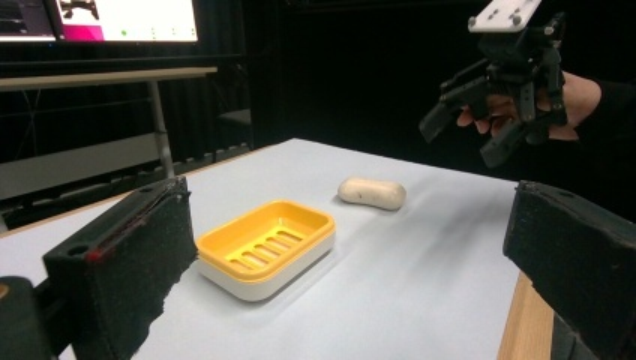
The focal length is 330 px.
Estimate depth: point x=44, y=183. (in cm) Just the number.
152.6
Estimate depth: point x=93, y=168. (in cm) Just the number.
167.5
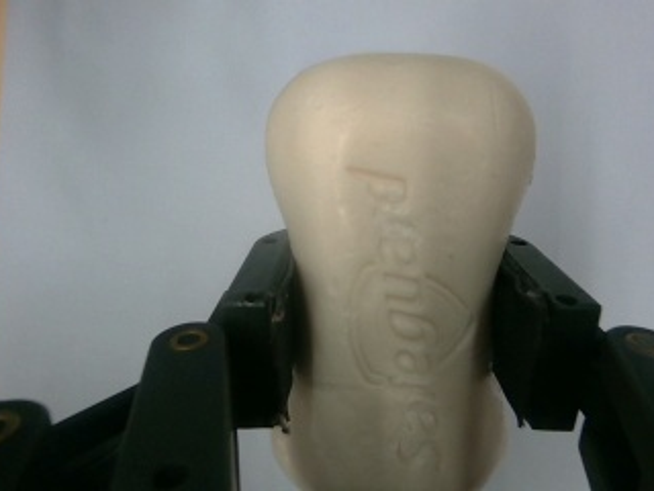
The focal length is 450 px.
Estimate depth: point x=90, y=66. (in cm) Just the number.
24.1
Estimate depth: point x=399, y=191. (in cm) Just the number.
6.7
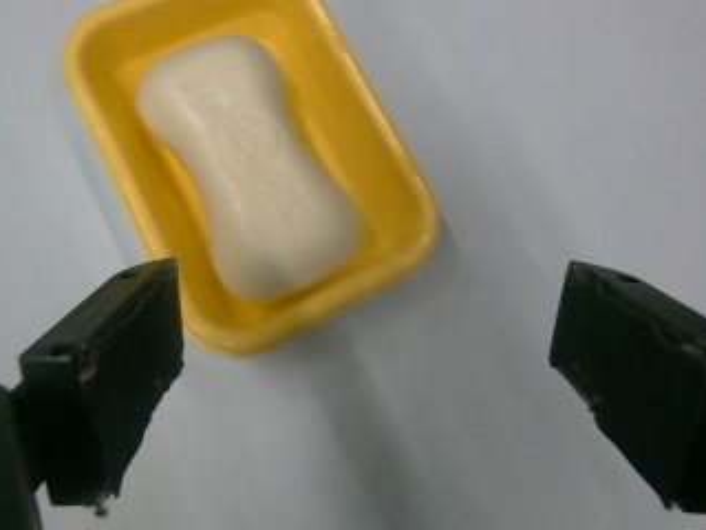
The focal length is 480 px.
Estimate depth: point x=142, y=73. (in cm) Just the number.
17.4
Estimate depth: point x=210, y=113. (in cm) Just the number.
15.0
